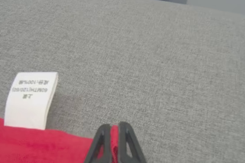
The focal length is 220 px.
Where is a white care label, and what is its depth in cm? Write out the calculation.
Pixel: (31, 100)
Edges: (22, 127), (37, 71)
Size in the image = √((37 - 22)² + (127 - 71)²) = 58 px
Real size ≈ 3.3 cm
Depth = focal length × real size / size in the image = 220 × 3.3 / 58 = 12.5 cm
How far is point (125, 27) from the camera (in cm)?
18.9
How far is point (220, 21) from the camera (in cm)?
20.0
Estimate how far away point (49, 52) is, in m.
0.166
